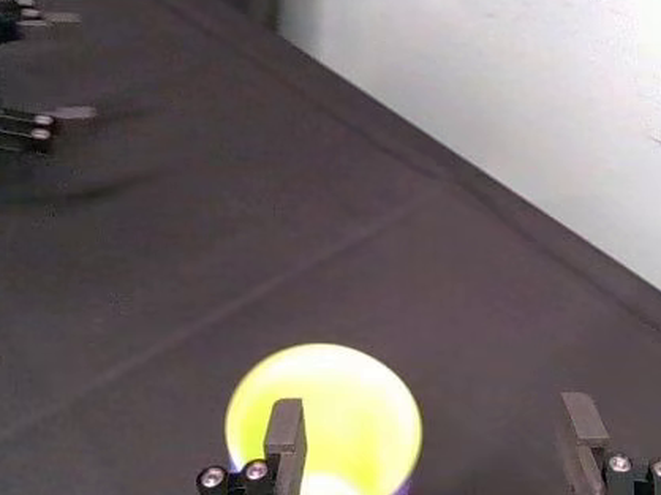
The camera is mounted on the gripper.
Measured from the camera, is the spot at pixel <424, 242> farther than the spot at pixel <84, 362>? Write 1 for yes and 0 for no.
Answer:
1
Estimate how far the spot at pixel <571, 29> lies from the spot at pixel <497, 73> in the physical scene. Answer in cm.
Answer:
12.6
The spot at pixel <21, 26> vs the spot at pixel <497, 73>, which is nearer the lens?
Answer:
spot at pixel <21, 26>
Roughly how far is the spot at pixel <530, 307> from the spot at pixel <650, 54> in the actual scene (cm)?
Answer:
37.1
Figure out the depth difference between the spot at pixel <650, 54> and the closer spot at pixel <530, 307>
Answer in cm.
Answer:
20.5
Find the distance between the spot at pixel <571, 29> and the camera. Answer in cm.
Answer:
66.6
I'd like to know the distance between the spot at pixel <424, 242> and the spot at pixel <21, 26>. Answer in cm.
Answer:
29.3
